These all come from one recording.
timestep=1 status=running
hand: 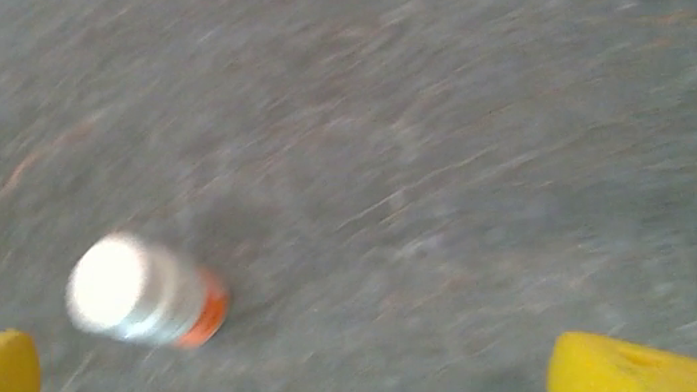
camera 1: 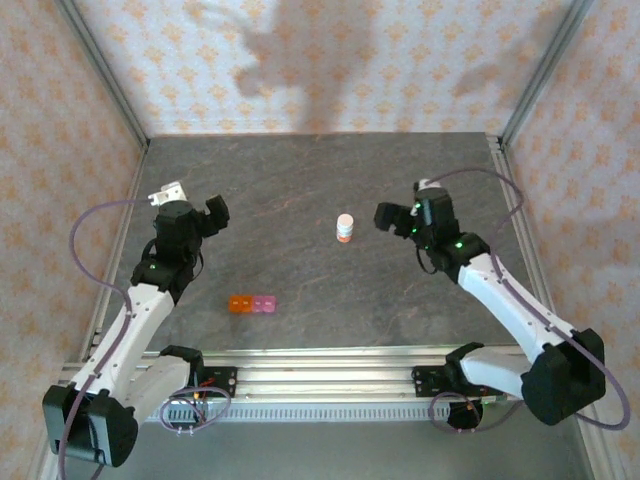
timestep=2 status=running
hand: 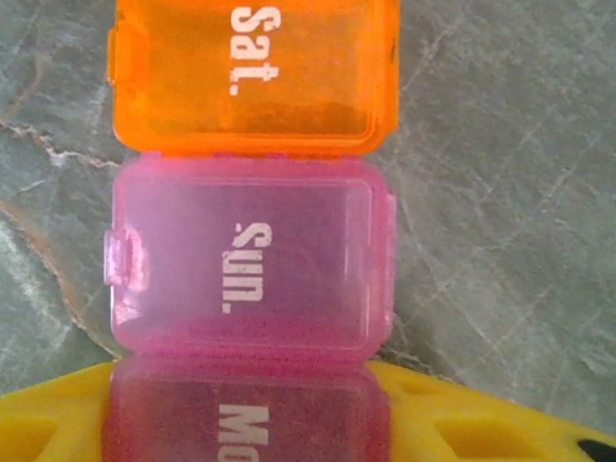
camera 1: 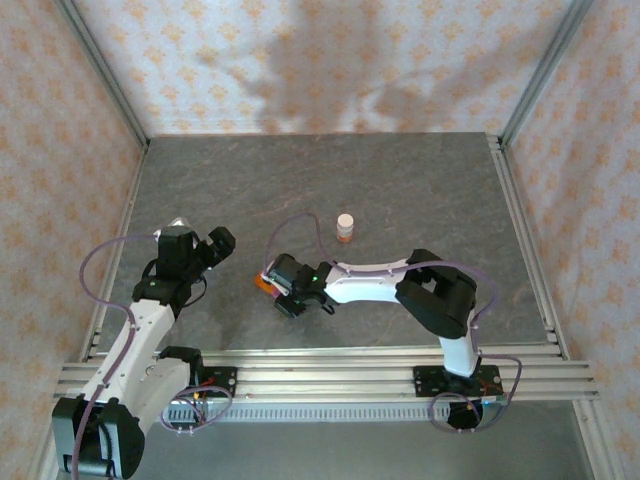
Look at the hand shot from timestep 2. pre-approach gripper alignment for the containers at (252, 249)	right: 0.0 inches, then up: 1.3 inches
